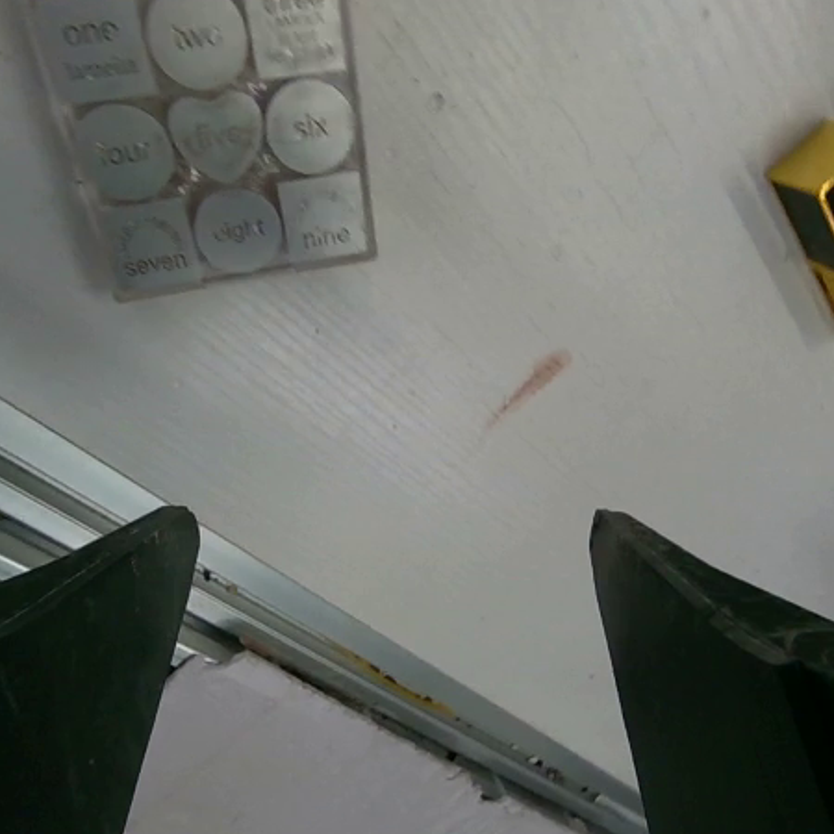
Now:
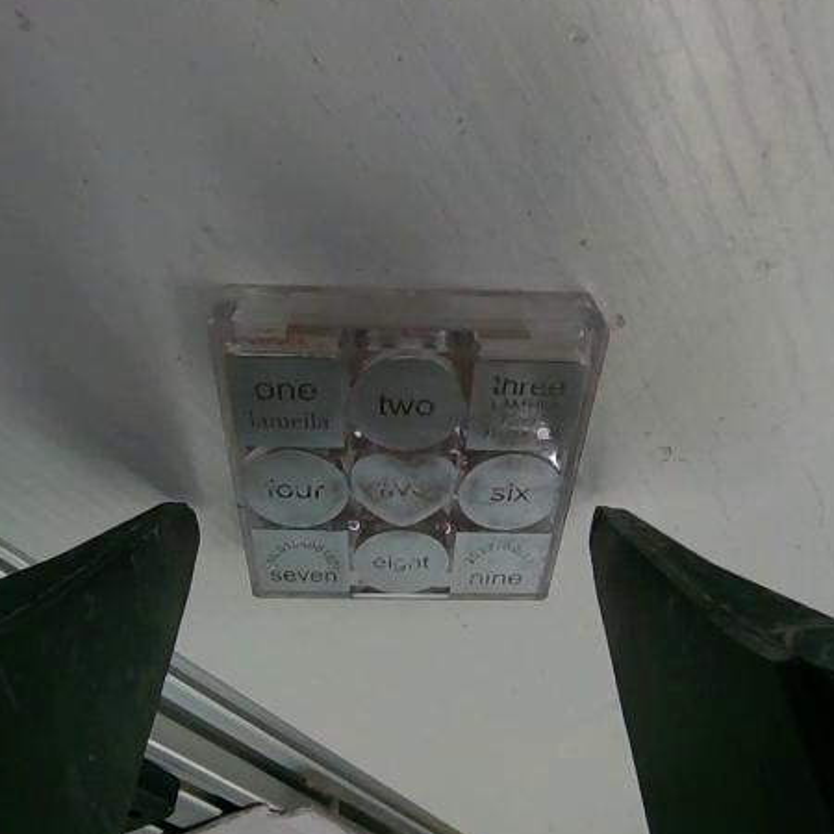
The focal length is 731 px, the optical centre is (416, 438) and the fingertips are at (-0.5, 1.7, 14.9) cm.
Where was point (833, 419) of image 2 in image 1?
[562, 44]
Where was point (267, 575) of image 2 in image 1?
[123, 269]
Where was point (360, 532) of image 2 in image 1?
[193, 198]
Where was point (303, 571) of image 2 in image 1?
[153, 258]
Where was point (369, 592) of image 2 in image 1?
[220, 276]
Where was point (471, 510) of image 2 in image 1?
[283, 153]
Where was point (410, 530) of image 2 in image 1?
[236, 187]
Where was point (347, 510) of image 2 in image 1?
[176, 172]
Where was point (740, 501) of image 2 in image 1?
[516, 147]
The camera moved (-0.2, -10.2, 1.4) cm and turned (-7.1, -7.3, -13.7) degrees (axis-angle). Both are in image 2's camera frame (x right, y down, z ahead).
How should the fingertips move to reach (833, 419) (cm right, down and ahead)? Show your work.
Same point in image 1: (562, 44)
Lens distortion: small
Corrected for the turn = (562, 44) rotated by (7.1, 7.3, 13.7) degrees = (791, -38)
Disparity in y = -38 - 419 = -457 px
Pixels from centre = -38 - 438 = -476 px
Depth = (focal length * move down - pixels from centre * move ahead) / disparity = (731 * (-10.2) - (-476) * 1.4) / (-457) = (-7456.2 - (-666.4)) / (-457) = -6789.8 / (-457) = 14.9 cm
Right of the camera = (x - centre x) * depth / focal length = (833 - 416) * 14.9 / 731 = 8.5 cm
Down from the camera = (y - centre y) * depth / focal length = (419 - 438) * 14.9 / 731 = -0.4 cm
Offset = (right, down, depth) - fingertips = (8.5, -0.4, 14.9) - (-0.5, 1.7, 14.9) = (9.0, -2.1, 0.0) cm
Between the fingers? no
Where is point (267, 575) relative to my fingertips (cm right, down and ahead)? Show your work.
Same point in image 1: (123, 269)
Lens distortion: small
Corrected for the turn = (123, 269) rotated by (7.1, 7.3, 13.7) degrees = (274, 125)
Disparity in y = 125 - 575 = -450 px
Pixels from centre = 125 - 438 = -313 px
Depth = (focal length * move down - pixels from centre * move ahead) / disparity = (731 * (-10.2) - (-313) * 1.4) / (-450) = (-7456.2 - (-438.2)) / (-450) = -7018 / (-450) = 15.6 cm
Right of the camera = (x - centre x) * depth / focal length = (267 - 416) * 15.6 / 731 = -3.2 cm
Down from the camera = (y - centre y) * depth / focal length = (575 - 438) * 15.6 / 731 = 2.9 cm
Offset = (right, down, depth) - fingertips = (-3.2, 2.9, 15.6) - (-0.5, 1.7, 14.9) = (-2.7, 1.2, 0.7) cm
Between the fingers? maybe
